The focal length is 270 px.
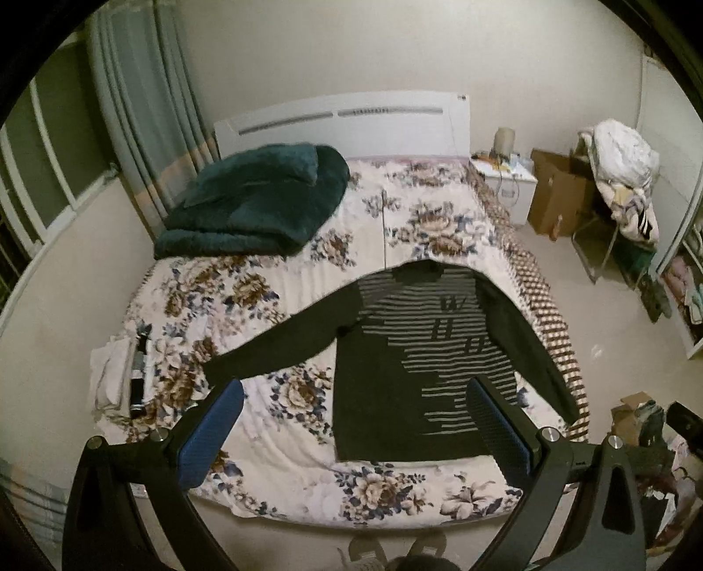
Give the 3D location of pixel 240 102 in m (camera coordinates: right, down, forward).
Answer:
(-0.785, -1.363, 1.389)

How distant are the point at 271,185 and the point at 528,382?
1215 millimetres

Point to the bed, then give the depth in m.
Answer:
(396, 492), 0.488 m

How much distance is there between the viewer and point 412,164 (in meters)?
1.50

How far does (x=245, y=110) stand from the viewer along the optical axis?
144.2 centimetres

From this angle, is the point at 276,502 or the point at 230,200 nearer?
the point at 276,502

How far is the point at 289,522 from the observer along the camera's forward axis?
0.48 metres

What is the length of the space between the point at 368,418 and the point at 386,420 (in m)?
0.04

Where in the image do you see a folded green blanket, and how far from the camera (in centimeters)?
(259,207), 99.2 centimeters

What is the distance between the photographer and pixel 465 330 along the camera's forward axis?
2.332 feet

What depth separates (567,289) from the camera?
133.4 centimetres

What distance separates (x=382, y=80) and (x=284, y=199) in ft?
3.68

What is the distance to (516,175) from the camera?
1.41 metres

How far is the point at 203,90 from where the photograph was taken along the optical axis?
126.4 cm

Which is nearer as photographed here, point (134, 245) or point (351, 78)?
point (134, 245)

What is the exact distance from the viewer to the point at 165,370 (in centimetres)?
70.4

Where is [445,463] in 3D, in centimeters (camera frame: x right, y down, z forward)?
(21.9, 39.2, 51.5)

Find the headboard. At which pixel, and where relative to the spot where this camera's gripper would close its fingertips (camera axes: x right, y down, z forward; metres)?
(343, 123), offset (-0.061, -1.183, 1.376)

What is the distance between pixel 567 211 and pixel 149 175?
2.77 m

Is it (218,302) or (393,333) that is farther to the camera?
(218,302)
